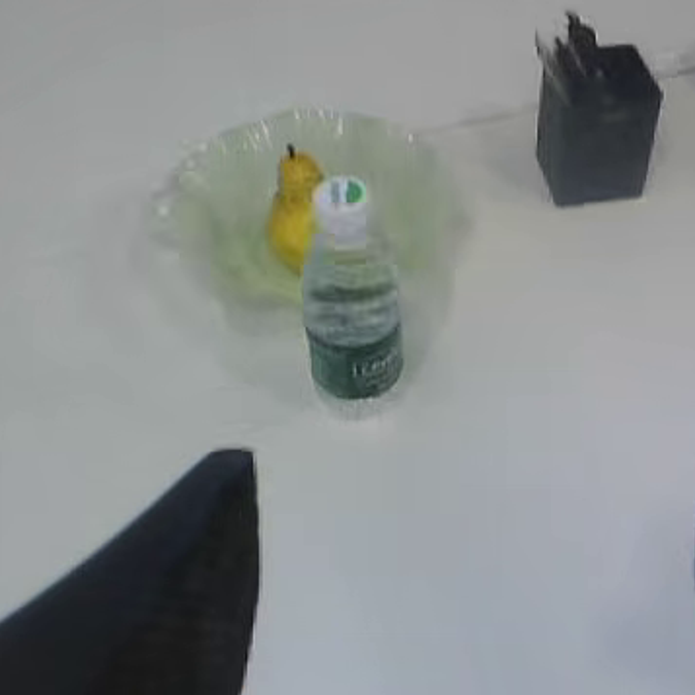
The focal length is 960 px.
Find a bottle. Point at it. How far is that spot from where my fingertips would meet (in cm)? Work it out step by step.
Where the fingertips would meet: pixel (481, 547), depth ≈ 12.0 cm
Bottle: pixel (349, 285), depth ≈ 54.2 cm
Ahead = object depth - fingertip depth = 54.2 - 12.0 = 42.2 cm
Right of the fingertips ≈ -6.5 cm
Down from the fingertips ≈ -2.3 cm
Total distance = √(ahead² + right² + down²) = √(42.2² + (-6.5)² + (-2.3)²) = 42.8 cm
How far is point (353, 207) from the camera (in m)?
0.51
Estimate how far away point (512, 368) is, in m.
0.66
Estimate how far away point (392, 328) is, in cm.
58.0
